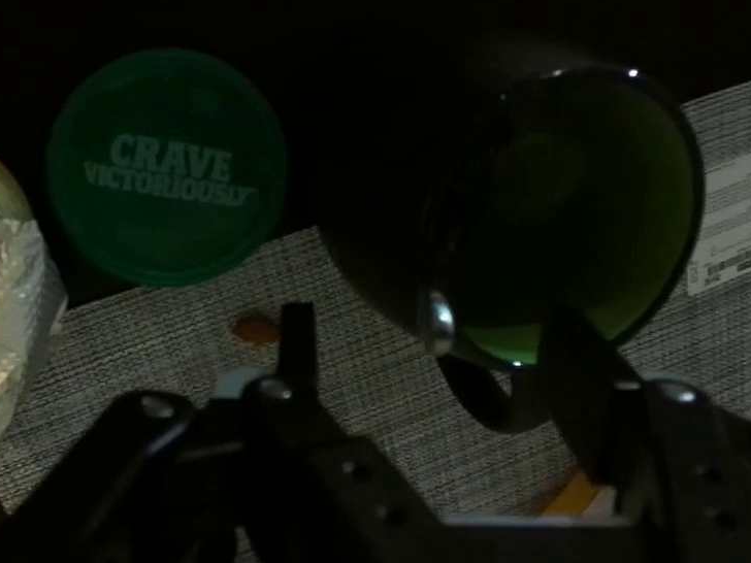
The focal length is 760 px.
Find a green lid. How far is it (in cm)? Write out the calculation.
Location: (166, 169)
Opposite edges: (45, 169), (286, 169)
Size in pixels = 286 - 45 = 241 px
Real size ≈ 8.5 cm
Depth = focal length × real size / size in pixels = 760 × 8.5 / 241 = 26.8 cm
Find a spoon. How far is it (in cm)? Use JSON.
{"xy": [438, 321], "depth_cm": 14.7}
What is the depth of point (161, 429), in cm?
11.1
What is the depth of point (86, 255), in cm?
27.3
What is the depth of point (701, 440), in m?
0.105
